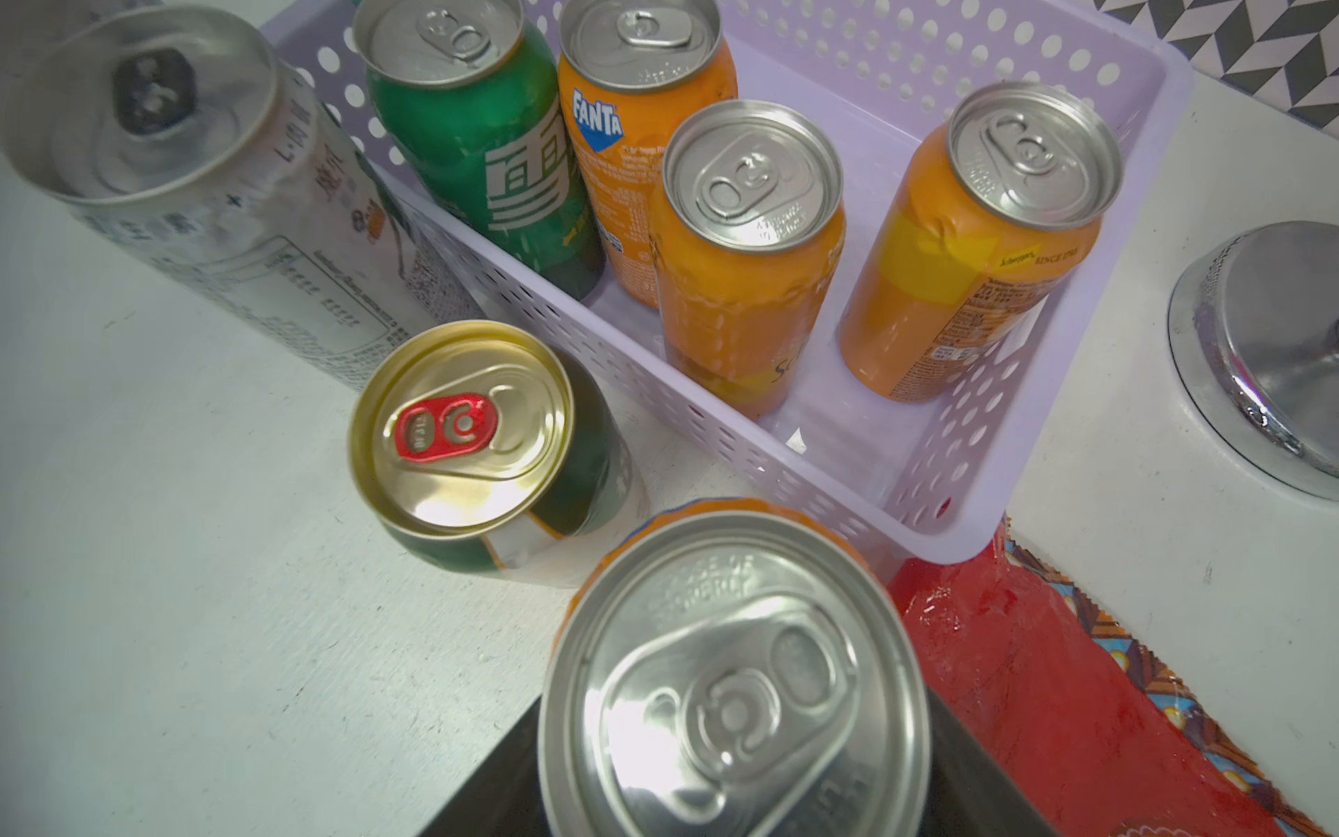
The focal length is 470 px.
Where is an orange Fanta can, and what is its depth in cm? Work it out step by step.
Position in the image: (746, 204)
Endpoints: (651, 224), (829, 283)
Apparent span = sqrt((829 - 651)**2 + (283 - 224)**2) = 188 px
True span ~ 5.9 cm
Depth = focal length * true span / apparent span = 470 * 5.9 / 188 = 14.8 cm
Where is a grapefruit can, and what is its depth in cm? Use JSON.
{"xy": [1011, 184], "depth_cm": 14.2}
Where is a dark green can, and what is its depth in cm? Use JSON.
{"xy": [462, 74], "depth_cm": 15.0}
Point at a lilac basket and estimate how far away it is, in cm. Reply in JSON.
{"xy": [862, 47], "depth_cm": 26.6}
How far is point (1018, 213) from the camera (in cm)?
14.0
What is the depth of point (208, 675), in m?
0.199
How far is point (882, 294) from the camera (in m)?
0.190
